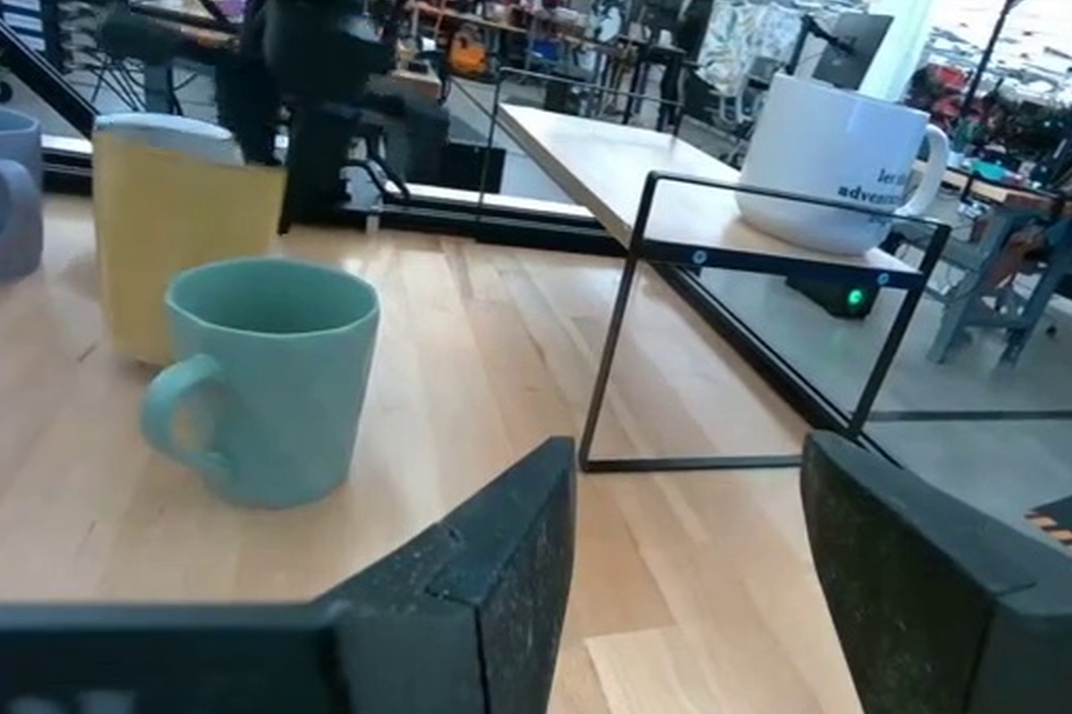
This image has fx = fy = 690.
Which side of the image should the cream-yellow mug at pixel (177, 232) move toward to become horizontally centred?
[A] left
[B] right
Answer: B
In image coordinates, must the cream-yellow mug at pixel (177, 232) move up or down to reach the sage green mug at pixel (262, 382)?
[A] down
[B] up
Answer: A
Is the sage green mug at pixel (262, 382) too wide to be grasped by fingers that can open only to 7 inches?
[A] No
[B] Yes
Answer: A
